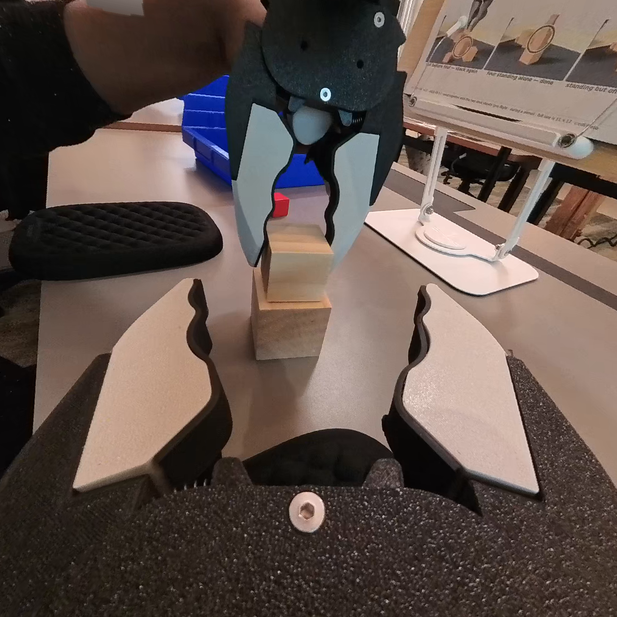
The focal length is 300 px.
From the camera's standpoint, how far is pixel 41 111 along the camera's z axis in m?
0.229

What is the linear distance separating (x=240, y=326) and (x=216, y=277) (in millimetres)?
74

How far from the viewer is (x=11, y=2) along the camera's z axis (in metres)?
0.203

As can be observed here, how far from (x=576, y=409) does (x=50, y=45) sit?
0.468 m

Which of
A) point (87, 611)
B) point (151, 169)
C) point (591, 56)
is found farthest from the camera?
point (151, 169)

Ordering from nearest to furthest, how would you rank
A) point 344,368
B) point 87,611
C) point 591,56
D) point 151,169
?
point 87,611 < point 344,368 < point 591,56 < point 151,169

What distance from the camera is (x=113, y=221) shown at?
0.320 meters

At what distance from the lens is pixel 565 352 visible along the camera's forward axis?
29.3 centimetres

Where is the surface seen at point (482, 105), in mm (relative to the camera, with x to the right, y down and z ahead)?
(191, -223, 328)

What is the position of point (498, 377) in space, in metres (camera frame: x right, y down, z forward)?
(0.049, 0.018, 0.079)

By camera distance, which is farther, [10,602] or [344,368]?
[344,368]

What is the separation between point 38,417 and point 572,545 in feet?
0.760

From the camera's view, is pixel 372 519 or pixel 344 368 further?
pixel 344 368

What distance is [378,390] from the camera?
225 mm

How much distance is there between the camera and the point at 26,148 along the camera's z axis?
0.254 m

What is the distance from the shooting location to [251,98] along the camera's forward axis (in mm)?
158

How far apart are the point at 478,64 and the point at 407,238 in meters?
0.206

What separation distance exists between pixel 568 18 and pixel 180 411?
0.443 m

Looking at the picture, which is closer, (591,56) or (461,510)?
(461,510)

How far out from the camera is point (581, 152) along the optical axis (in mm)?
265

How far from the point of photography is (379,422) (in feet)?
0.673

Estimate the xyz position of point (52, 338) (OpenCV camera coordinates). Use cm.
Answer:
(-18.1, 2.1, 21.7)
